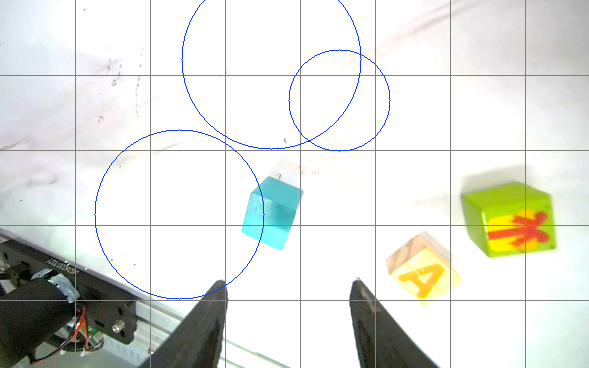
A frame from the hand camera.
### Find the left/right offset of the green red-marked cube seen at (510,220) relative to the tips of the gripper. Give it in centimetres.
11.4 cm right

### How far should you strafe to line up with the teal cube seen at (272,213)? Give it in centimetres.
0.7 cm left

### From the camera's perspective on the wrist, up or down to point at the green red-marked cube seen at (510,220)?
Up

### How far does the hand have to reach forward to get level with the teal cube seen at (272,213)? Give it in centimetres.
4.0 cm

